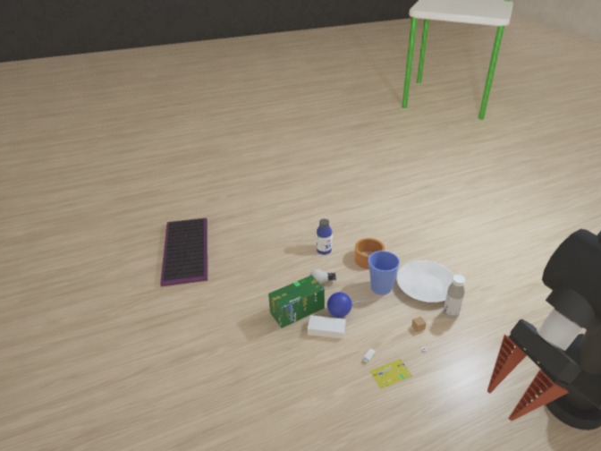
> In this picture, how far from the camera is the plate at (425, 280)? Round it. Tell me briefly.
134 cm.
> Is the spot at (491, 125) located more distant from the camera compared to the spot at (388, 324)?
yes
> Is the ball at (339, 304) out past 200 cm from the camera?
no
> Give me the range from the camera to the block at (326, 327). Round it. Tell me briefly.
Looks like 119 cm.
> the depth at the spot at (282, 317)? Round it. Tell me briefly.
Somewhere near 120 cm.
> So how far is the block at (326, 327) from the spot at (219, 177)? Round it. Tell me briefly.
Estimated: 87 cm.
> depth check: the spot at (219, 177) vs the spot at (149, 91), which is farther
Answer in a sentence.
The spot at (149, 91) is farther.
